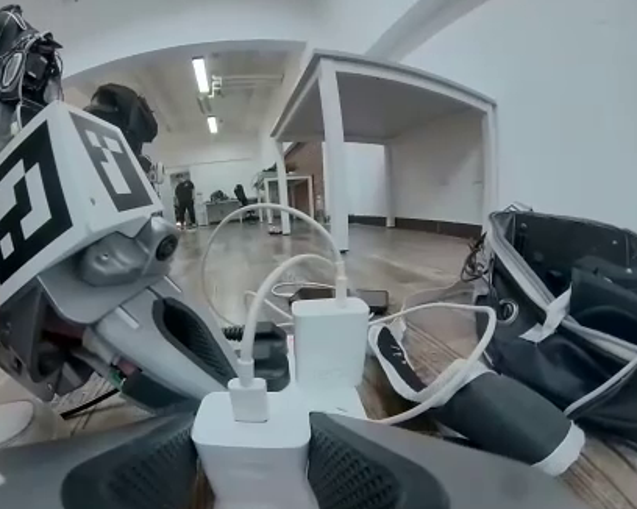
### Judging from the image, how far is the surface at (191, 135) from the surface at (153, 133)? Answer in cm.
Around 464.5 centimeters

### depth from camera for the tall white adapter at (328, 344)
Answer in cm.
Around 15.4 centimeters

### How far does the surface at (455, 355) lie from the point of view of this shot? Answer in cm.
Around 25.7 centimeters

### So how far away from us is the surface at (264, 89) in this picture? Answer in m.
Around 4.572 meters

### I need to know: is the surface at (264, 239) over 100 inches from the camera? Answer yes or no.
No

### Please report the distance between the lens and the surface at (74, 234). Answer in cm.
Around 5.3 centimeters

